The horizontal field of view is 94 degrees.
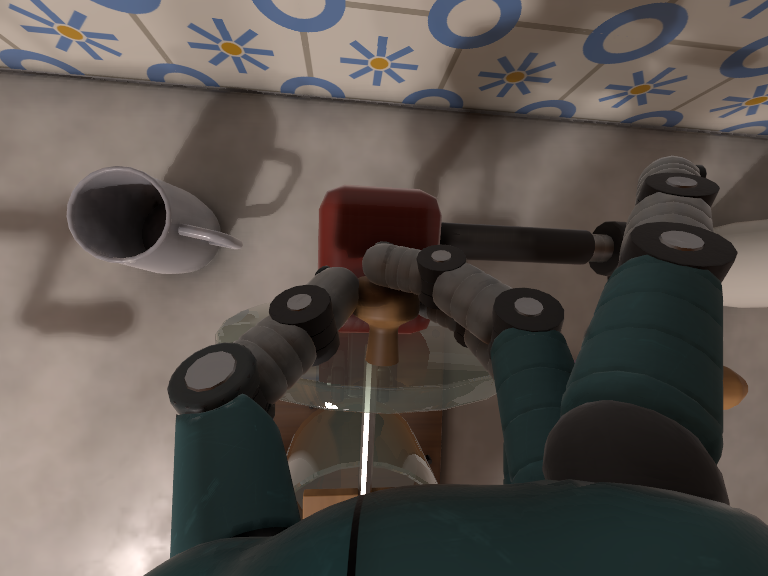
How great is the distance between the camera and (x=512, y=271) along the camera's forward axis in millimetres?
444

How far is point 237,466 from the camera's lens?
0.075 metres

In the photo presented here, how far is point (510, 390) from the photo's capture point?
0.257 feet

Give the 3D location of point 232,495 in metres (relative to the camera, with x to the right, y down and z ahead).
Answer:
(-0.030, 0.041, 0.071)

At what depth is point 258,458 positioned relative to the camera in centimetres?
7.9

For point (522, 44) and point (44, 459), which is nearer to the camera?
point (522, 44)

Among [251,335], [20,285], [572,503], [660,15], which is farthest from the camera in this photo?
[20,285]

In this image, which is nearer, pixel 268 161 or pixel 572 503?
pixel 572 503

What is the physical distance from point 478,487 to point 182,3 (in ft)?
1.278

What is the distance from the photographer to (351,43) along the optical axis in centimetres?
32.7

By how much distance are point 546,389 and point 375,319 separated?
7.1 cm

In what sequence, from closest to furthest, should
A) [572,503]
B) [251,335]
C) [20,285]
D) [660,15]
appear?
[572,503] < [251,335] < [660,15] < [20,285]

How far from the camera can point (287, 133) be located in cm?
41.6

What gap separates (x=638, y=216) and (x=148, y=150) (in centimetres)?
46.8

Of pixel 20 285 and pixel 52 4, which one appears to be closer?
pixel 52 4

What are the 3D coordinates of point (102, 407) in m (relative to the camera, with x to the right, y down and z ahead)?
(-0.307, 0.130, 0.393)

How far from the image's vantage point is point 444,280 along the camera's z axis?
0.111 m

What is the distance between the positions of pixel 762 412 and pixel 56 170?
911 millimetres

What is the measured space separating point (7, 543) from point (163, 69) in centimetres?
52.7

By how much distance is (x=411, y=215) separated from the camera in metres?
0.165

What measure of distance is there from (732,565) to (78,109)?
555mm

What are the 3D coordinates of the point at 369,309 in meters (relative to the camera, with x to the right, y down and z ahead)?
(-0.005, 0.008, 0.134)

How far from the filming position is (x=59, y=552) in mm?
388
